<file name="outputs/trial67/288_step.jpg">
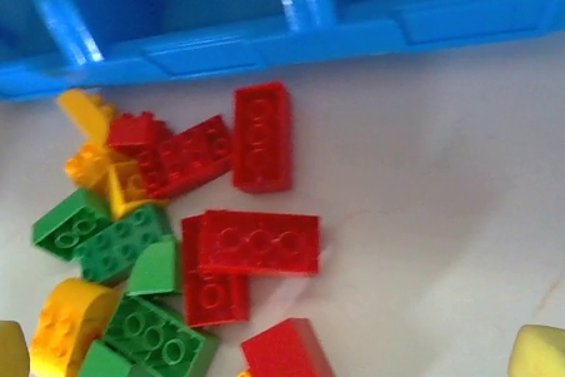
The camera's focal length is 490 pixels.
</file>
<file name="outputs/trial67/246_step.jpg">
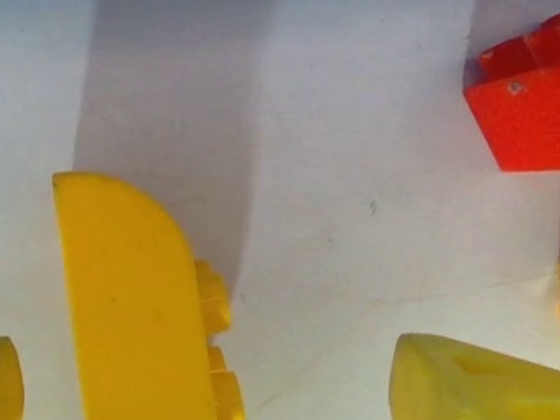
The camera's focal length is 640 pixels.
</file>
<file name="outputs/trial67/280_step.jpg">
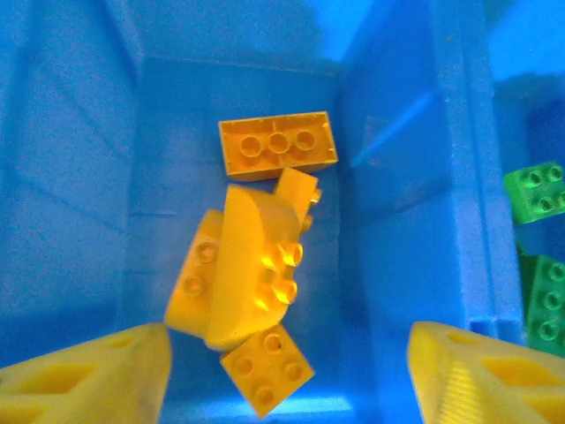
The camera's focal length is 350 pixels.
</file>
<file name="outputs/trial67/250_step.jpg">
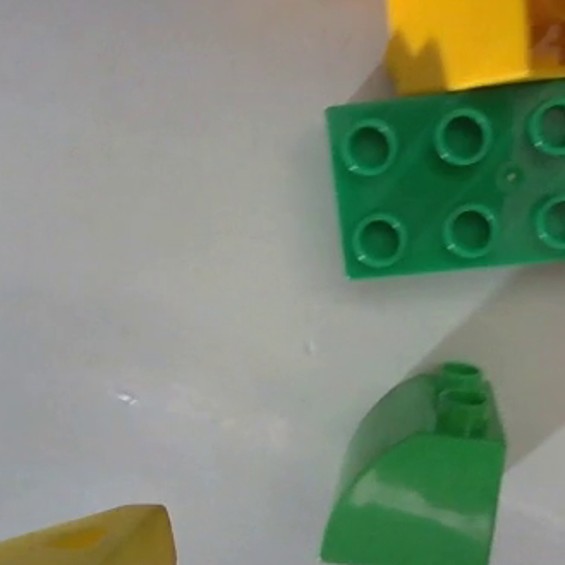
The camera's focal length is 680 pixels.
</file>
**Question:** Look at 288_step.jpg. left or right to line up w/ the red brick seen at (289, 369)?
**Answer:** right

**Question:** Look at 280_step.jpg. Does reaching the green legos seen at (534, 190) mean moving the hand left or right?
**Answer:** right

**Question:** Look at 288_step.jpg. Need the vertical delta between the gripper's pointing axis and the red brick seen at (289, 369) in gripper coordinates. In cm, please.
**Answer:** down by 12

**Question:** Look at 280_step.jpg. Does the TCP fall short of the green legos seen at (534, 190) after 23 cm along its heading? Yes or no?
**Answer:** No

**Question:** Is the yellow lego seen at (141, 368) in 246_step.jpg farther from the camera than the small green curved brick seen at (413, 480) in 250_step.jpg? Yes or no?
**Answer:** No

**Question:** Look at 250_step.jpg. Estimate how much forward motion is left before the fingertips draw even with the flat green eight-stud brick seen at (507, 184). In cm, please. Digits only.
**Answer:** 4

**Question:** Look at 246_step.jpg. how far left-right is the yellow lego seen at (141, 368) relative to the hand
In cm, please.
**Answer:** left by 1

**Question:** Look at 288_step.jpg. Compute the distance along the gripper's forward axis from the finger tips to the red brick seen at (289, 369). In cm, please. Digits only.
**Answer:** 10

